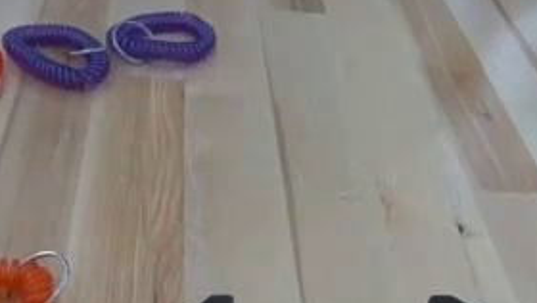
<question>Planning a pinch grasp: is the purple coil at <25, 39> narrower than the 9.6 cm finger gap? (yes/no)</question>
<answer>Yes.</answer>
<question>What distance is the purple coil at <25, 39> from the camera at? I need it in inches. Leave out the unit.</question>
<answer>12.6</answer>
